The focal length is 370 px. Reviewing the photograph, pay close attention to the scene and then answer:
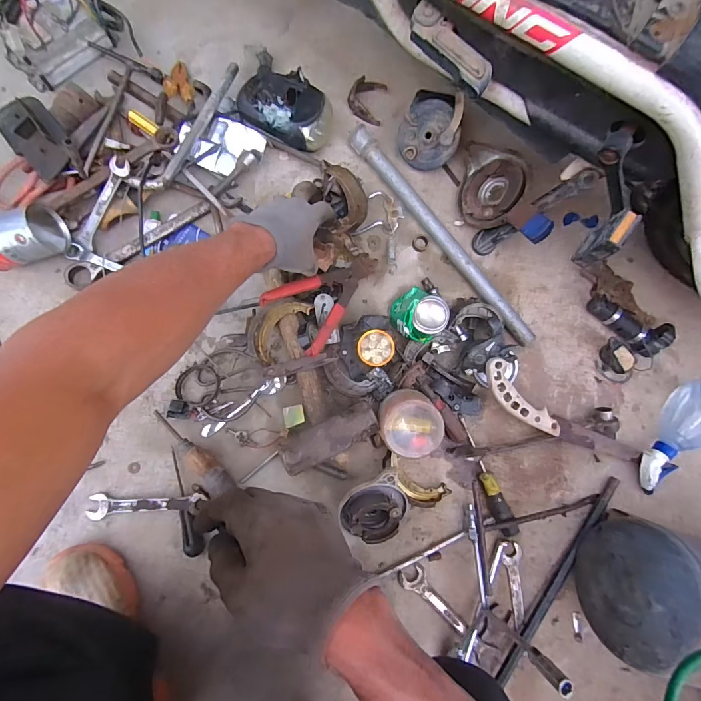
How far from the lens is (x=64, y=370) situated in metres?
0.22

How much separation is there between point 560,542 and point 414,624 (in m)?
0.27

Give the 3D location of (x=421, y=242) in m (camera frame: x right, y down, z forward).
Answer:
(0.118, -0.179, 0.622)

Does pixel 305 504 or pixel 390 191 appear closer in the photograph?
pixel 305 504

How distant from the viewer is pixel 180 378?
54.2 centimetres

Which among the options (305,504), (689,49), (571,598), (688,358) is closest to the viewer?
(305,504)

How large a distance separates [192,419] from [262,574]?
0.34 m

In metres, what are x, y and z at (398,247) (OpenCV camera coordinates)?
(0.079, -0.171, 0.621)

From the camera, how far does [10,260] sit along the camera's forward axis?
1.619 feet

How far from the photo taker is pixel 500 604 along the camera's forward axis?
570 millimetres

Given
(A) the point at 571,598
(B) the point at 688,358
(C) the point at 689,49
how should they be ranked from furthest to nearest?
1. (B) the point at 688,358
2. (A) the point at 571,598
3. (C) the point at 689,49

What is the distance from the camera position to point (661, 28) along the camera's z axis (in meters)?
0.34

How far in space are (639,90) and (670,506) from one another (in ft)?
2.08

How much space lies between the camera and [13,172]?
540 millimetres

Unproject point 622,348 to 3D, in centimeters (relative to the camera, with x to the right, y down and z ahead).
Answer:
(45.1, -0.4, 62.1)

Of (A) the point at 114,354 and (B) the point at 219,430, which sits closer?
(A) the point at 114,354

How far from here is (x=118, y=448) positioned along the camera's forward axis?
1.721 feet

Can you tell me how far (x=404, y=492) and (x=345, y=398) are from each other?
162 millimetres

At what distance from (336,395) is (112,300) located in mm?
355

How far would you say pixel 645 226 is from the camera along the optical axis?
0.65 m

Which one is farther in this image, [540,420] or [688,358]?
[688,358]

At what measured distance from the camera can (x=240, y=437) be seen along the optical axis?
1.800 ft

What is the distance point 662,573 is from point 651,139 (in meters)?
0.50
